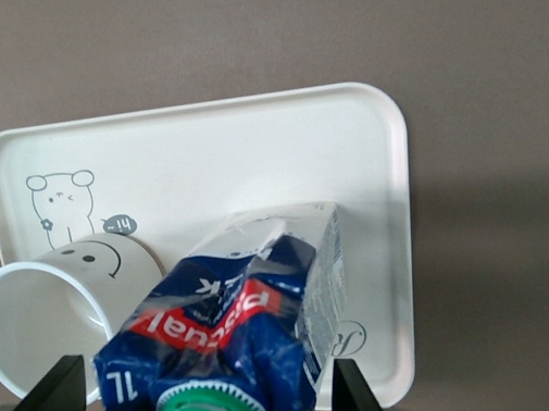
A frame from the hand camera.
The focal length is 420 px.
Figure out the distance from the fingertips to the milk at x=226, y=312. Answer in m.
~0.044 m

